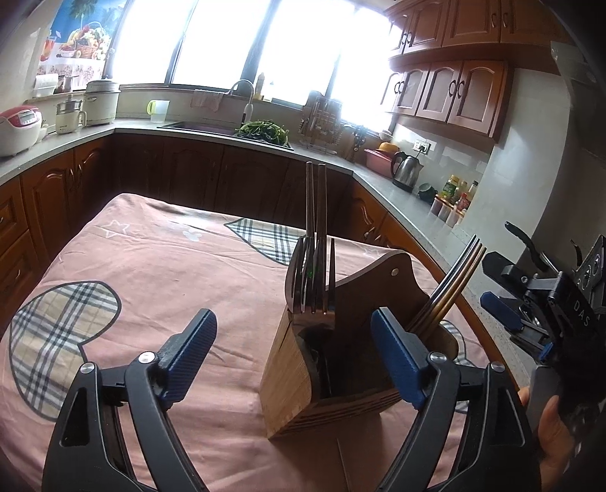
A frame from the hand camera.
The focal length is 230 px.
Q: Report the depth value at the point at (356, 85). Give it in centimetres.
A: 158.7 centimetres
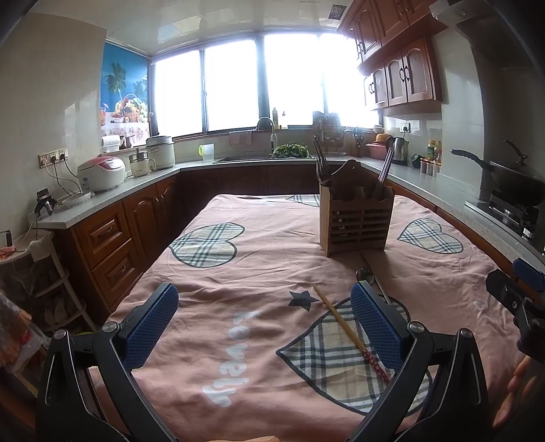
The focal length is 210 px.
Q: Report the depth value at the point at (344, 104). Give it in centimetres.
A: 190.7 centimetres
